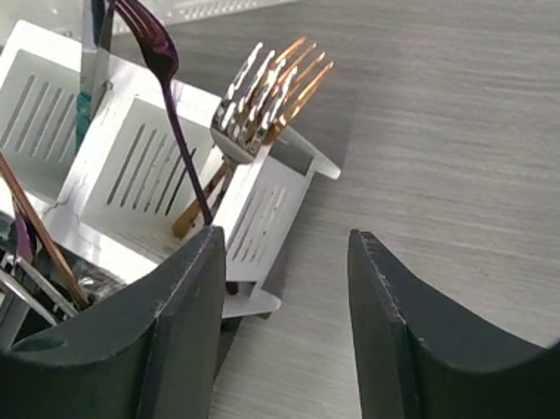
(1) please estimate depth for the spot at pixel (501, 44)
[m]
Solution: about 0.380 m
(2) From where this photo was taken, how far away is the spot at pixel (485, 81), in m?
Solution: about 0.380 m
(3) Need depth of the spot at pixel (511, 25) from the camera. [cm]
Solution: about 38.0 cm
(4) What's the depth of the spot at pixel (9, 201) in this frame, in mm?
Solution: about 330 mm
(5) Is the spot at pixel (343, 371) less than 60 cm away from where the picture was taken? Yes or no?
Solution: yes
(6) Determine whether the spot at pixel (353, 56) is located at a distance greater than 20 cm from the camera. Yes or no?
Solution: yes
